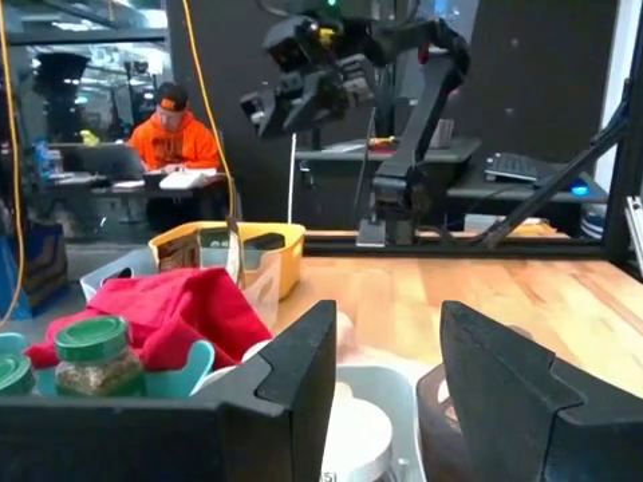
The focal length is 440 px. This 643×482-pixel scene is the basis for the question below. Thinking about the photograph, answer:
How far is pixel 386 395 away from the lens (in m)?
0.293

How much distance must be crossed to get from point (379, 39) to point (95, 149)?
239.1cm

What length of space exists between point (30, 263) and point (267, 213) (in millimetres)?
1639

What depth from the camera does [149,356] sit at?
353 millimetres

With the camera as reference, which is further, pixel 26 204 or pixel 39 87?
pixel 39 87

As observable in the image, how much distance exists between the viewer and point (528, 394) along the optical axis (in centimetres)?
6.1

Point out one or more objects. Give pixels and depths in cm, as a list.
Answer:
- white lids (352, 431): 19.3 cm
- table (520, 303): 59.6 cm

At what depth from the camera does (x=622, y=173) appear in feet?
2.335

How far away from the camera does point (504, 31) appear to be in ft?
9.591

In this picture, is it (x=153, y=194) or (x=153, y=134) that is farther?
(x=153, y=134)

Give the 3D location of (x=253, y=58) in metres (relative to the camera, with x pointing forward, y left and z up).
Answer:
(3.210, 0.494, 1.345)

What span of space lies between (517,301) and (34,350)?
567mm

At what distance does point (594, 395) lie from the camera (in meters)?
0.059

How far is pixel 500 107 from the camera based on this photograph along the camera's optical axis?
3068 millimetres

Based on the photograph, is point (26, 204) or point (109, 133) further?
point (109, 133)

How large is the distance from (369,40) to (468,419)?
0.590 m

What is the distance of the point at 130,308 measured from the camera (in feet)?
1.334

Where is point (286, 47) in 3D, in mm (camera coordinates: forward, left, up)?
(516, 42, 229)
